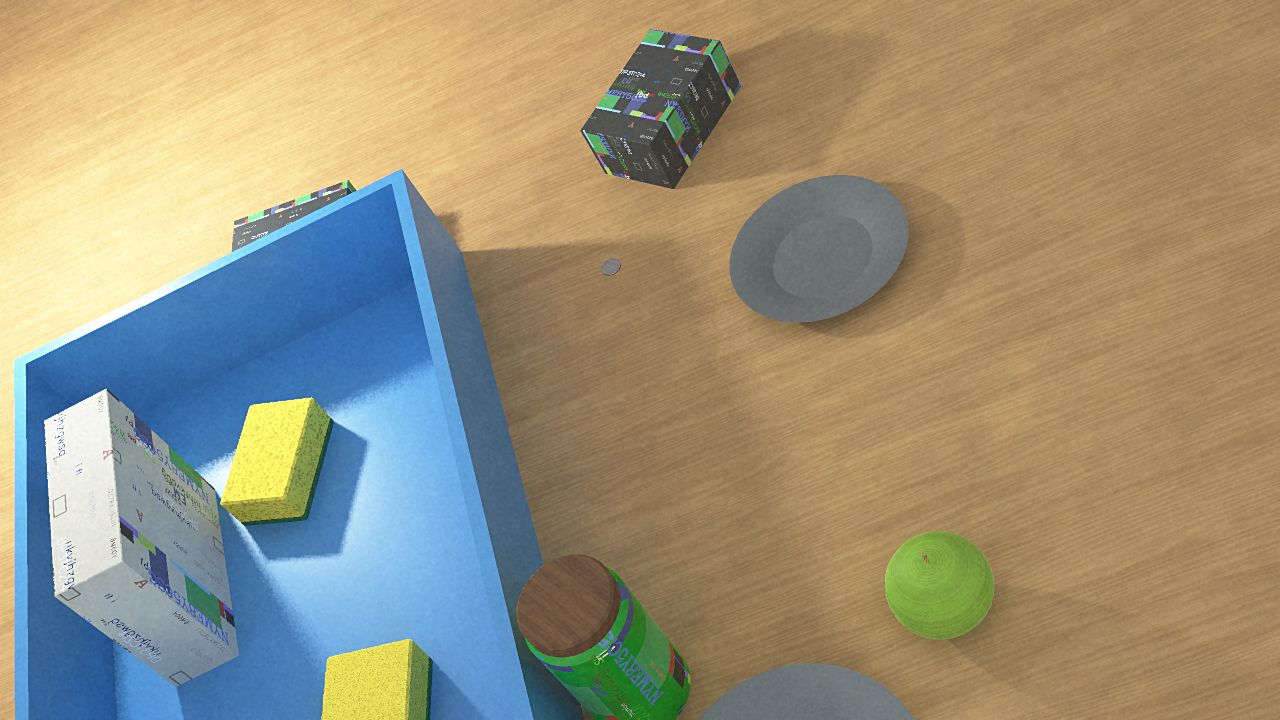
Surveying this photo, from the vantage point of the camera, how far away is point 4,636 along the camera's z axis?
1521 mm

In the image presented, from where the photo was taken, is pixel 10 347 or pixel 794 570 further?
pixel 10 347

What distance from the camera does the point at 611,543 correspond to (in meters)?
1.331

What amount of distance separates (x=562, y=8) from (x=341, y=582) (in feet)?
2.172

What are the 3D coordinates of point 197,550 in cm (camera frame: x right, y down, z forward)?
(-37.0, 15.9, 142.3)

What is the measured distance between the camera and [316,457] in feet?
4.868

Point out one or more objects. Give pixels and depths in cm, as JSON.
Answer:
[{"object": "box", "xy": [137, 540], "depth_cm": 132.2}, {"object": "plate", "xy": [819, 248], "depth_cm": 142.2}]

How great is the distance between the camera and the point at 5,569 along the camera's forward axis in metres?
1.571

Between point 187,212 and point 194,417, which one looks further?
point 187,212

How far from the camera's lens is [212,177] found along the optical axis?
1.800 meters

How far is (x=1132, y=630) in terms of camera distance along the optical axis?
1.132 m

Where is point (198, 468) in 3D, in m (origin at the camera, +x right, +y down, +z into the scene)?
(-0.402, 0.099, 1.548)

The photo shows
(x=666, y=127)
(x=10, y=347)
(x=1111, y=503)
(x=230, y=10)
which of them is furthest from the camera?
(x=230, y=10)

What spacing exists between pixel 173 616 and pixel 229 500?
0.140 m

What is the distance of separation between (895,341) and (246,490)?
1.849 ft

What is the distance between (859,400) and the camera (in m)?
1.322

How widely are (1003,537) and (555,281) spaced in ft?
1.634

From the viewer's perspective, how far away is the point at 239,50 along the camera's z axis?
1919mm
